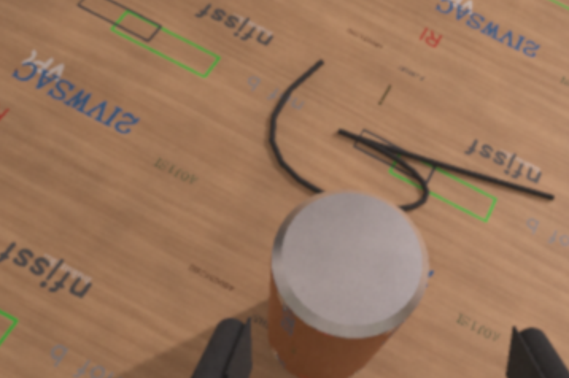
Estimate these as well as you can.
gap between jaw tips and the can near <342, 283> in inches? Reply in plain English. Straight-line range from the fingertips to the can near <342, 283>: 2.3 inches.
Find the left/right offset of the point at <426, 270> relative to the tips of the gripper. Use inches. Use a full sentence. The side offset from the fingertips to the point at <426, 270> works out to 0.9 inches right.
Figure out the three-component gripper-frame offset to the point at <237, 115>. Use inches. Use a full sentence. The three-part move needed to put the fingertips on the point at <237, 115> is 3.5 inches left, 1.6 inches up and 9.7 inches forward.
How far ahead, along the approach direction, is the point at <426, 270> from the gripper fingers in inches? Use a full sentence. Moving straight along its axis, the tool tip reaches the level of the point at <426, 270> after 2.7 inches.
